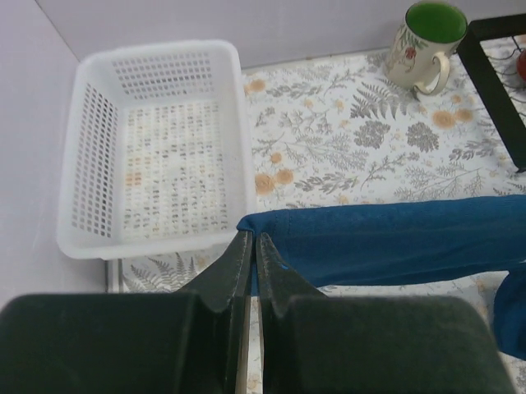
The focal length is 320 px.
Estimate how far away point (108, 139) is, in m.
0.552
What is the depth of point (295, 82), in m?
0.629
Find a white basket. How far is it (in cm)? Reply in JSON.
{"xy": [158, 172], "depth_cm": 56.0}
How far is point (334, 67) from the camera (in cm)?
64.0
